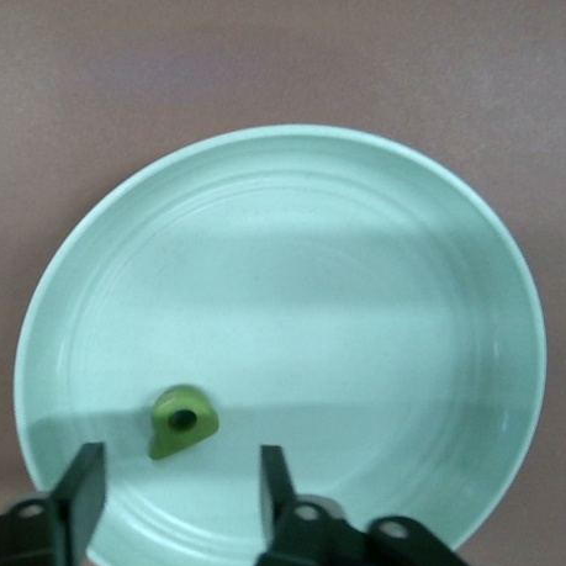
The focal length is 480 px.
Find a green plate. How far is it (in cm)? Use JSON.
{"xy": [337, 310], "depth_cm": 19.3}
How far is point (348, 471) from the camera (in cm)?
21.0
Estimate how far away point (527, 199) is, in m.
0.192
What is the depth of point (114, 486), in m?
0.199
